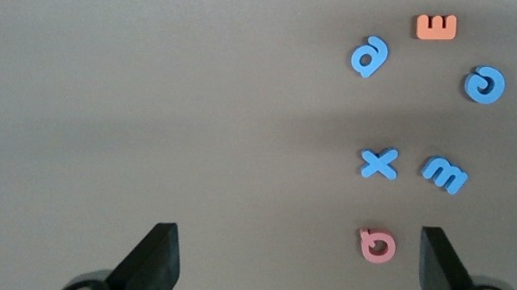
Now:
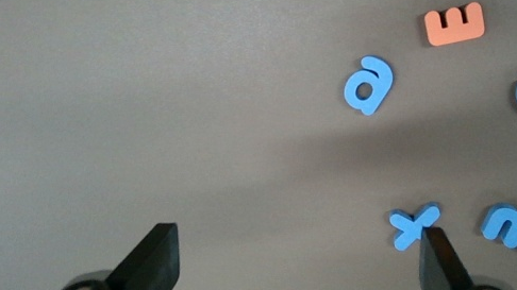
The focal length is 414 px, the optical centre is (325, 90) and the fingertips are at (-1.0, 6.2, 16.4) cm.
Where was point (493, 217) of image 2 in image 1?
[431, 163]
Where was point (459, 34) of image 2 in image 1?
[437, 34]
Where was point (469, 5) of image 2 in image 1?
[449, 16]
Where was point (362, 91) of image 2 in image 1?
[364, 60]
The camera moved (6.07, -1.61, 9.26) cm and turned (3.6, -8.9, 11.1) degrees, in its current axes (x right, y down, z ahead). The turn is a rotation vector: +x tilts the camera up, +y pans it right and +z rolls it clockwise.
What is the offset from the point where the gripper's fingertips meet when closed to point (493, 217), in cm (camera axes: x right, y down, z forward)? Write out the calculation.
Same point in image 1: (431, 163)
Lens distortion: small
With the camera's turn undone = (431, 163) rotated by (-3.6, 8.9, -11.1) degrees = (520, 165)
Shift in y = 165 - 217 = -52 px
Pixels from centre = 165 - 90 = 75 px
Depth = (focal length * move down - pixels from centre * move ahead) / shift = (414 * (-1.61) - 75 * 9.26) / (-52) = (-666.54 - 694.5) / (-52) = -1361.04 / (-52) = 26.2 cm
Right of the camera = (x - centre x) * depth / focal length = (493 - 325) * 26.2 / 414 = 10.6 cm
Down from the camera = (y - centre y) * depth / focal length = (217 - 90) * 26.2 / 414 = 8.0 cm
Offset = (right, down, depth) - fingertips = (10.6, 8.0, 26.2) - (-1.0, 6.2, 16.4) = (11.6, 1.8, 9.8) cm
Would closing now pinch that exact spot? no
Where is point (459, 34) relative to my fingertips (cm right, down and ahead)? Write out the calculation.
Same point in image 1: (437, 34)
Lens distortion: small
With the camera's turn undone = (437, 34) rotated by (-3.6, 8.9, -11.1) degrees = (497, 30)
Shift in x = 497 - 459 = 38 px
Pixels from centre = 497 - 325 = 172 px
Depth = (focal length * move right - pixels from centre * move ahead) / shift = (414 * 6.07 - 172 * 9.26) / 38 = (2512.98 - 1592.72) / 38 = 920.26 / 38 = 24.2 cm
Right of the camera = (x - centre x) * depth / focal length = (459 - 325) * 24.2 / 414 = 7.8 cm
Down from the camera = (y - centre y) * depth / focal length = (34 - 90) * 24.2 / 414 = -3.3 cm
Offset = (right, down, depth) - fingertips = (7.8, -3.3, 24.2) - (-1.0, 6.2, 16.4) = (8.8, -9.5, 7.8) cm
Would closing now pinch that exact spot? no
